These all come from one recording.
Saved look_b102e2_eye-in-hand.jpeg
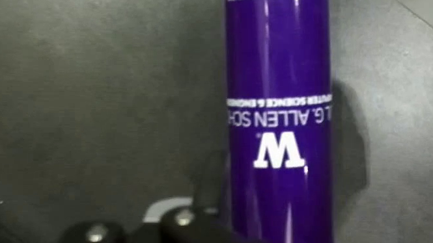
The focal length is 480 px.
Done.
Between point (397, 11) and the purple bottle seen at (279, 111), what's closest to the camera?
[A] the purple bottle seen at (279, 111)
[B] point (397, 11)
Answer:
[A]
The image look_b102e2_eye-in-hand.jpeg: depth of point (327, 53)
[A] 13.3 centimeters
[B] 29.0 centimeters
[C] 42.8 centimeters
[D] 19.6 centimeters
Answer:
[D]
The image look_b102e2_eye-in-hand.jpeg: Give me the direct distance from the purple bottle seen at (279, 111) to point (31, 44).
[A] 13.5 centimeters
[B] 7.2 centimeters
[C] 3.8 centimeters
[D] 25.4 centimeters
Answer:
[A]
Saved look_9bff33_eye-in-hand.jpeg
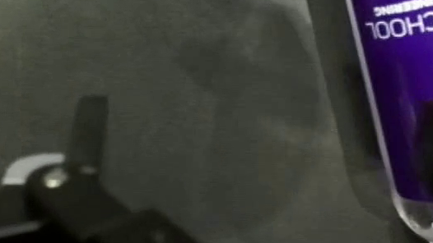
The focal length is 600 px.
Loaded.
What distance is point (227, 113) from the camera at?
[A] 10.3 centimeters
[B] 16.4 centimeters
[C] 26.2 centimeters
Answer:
[C]
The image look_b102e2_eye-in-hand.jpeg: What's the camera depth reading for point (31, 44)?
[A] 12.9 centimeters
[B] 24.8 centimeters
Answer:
[B]
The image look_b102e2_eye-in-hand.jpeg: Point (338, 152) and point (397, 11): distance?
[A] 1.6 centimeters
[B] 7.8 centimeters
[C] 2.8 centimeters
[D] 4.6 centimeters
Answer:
[B]
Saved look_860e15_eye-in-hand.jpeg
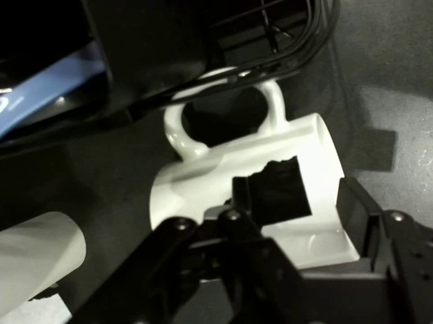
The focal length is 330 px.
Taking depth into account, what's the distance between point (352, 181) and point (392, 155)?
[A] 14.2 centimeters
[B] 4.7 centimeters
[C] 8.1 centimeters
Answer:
[C]
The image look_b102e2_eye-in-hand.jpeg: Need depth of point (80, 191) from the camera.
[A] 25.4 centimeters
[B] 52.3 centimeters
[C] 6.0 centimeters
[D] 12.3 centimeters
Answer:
[A]
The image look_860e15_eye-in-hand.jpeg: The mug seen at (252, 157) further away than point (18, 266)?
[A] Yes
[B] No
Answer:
[B]
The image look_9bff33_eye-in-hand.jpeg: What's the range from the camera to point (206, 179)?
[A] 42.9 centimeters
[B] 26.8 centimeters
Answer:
[B]
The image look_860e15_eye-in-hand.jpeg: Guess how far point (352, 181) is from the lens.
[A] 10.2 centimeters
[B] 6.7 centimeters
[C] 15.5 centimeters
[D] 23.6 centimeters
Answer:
[C]
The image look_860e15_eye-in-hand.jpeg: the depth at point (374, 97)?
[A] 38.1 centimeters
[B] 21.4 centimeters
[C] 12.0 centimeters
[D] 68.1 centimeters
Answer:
[B]
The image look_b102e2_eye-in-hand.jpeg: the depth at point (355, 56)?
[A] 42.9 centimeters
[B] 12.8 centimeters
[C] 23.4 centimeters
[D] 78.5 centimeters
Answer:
[C]
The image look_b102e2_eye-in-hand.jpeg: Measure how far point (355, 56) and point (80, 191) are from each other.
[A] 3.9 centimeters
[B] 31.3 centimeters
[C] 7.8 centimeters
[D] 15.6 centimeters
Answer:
[D]
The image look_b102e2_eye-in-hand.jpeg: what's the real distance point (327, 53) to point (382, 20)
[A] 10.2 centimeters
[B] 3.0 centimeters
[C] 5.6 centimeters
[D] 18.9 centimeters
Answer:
[C]
